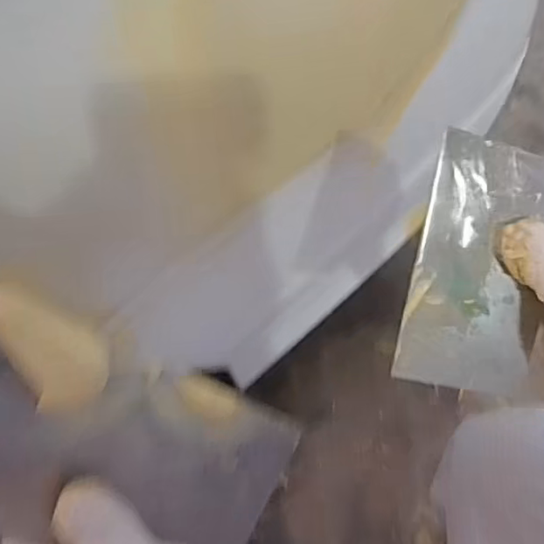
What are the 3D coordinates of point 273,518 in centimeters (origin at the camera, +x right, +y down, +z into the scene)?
(0.1, 40.0, 90.3)

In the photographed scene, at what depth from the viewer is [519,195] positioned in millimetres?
308

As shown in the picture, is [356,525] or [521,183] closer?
[521,183]

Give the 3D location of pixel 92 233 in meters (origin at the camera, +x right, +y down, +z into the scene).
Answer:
(-0.115, -0.024, 0.360)

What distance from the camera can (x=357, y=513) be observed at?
3.055 feet

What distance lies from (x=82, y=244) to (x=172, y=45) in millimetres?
136

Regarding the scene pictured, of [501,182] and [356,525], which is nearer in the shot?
[501,182]

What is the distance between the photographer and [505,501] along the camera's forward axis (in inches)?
19.97

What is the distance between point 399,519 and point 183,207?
2.434ft

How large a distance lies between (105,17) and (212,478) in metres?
0.262

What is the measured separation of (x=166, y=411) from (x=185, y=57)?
226 millimetres

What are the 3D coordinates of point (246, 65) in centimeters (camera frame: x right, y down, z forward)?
(-1.8, -14.2, 39.8)

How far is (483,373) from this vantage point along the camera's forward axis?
0.324 metres

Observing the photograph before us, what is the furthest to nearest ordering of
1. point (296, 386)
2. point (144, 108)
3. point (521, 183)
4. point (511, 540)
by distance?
point (296, 386), point (511, 540), point (144, 108), point (521, 183)

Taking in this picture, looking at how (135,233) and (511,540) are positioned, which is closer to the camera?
(135,233)

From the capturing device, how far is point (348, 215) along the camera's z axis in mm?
763

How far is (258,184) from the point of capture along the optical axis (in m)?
0.456

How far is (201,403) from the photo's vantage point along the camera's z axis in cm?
27.7

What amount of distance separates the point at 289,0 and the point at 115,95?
0.139m

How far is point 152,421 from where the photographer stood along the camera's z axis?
0.266 m

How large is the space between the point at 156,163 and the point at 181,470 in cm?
20.2

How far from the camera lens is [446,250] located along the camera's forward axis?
0.316 meters

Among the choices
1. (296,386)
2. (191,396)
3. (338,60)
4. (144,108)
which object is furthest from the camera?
(296,386)
